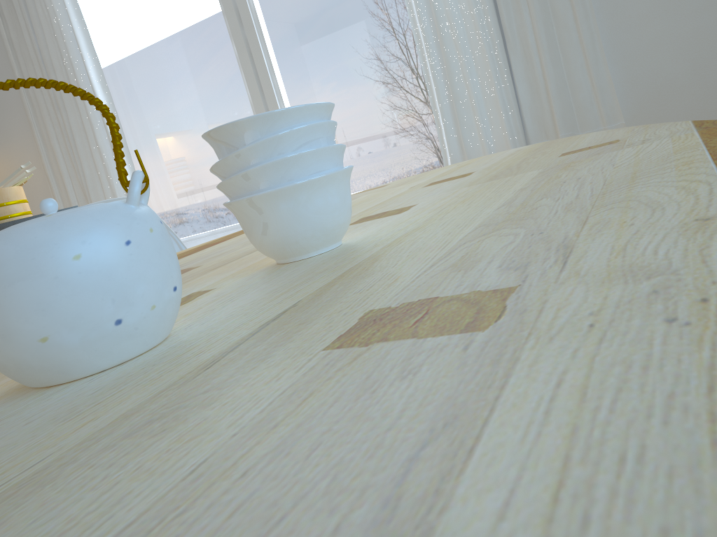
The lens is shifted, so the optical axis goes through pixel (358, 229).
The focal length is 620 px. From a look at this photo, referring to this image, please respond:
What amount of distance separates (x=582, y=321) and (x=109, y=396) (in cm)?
26

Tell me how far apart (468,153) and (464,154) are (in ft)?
0.20

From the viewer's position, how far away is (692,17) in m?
2.37

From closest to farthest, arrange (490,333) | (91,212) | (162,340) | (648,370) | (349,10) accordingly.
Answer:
(648,370)
(490,333)
(91,212)
(162,340)
(349,10)

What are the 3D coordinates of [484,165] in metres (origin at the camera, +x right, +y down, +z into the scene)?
(0.26, -0.13, 1.27)

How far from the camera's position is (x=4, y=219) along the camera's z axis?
7.82 ft

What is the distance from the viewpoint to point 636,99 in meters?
2.52

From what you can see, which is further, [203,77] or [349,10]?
[203,77]

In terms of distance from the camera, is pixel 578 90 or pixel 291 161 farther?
pixel 578 90

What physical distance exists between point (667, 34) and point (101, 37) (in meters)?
3.12

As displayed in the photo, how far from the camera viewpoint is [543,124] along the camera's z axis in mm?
2603

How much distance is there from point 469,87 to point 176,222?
81.8 inches

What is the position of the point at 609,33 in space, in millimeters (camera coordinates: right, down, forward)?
(1013, -793, 2501)

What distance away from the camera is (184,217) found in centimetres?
382

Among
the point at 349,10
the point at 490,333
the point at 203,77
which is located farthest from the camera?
the point at 203,77

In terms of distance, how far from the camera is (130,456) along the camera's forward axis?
250 mm

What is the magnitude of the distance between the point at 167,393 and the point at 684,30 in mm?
2615

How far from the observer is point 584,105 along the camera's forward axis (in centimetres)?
252

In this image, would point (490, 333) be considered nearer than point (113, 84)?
Yes

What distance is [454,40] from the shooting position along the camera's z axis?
268 cm

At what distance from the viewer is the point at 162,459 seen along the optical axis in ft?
0.78

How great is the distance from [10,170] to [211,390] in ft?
15.2

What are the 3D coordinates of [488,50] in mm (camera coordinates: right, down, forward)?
(544, -749, 2594)
